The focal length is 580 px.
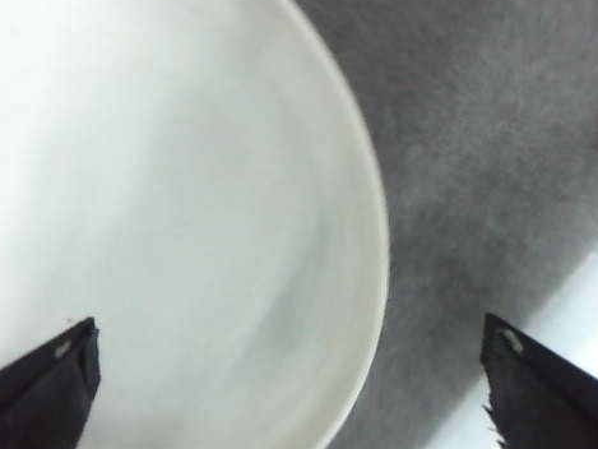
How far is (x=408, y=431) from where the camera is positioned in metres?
0.189

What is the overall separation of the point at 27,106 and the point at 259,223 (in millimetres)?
91

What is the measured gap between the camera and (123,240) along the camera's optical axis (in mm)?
196

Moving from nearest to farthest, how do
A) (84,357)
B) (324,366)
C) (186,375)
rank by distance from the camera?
(84,357)
(324,366)
(186,375)

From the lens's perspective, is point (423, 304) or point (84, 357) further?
point (423, 304)

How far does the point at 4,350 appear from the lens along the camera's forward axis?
0.220 m

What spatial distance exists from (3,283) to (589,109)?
7.97 inches

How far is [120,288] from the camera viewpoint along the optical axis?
201 mm

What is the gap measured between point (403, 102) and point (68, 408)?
0.113 meters

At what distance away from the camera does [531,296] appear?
6.58 inches

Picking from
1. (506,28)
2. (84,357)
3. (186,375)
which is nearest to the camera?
(84,357)

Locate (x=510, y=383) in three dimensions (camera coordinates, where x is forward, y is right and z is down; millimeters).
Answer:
(111, 40, 30)

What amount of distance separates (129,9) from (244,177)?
0.061 m

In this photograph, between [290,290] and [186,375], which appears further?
[186,375]

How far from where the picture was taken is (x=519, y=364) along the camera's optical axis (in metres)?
0.107

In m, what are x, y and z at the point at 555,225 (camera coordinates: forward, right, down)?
(0.160, 0.070, 0.000)

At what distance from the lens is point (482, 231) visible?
6.53 inches

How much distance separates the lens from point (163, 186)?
18.6 centimetres

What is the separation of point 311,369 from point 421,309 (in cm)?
3.8

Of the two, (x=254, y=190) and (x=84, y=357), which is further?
(x=254, y=190)

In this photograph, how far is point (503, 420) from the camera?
0.380 feet

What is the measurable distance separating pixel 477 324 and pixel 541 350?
0.062 m

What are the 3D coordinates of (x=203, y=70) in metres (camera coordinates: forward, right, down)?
(0.168, -0.028, -0.045)
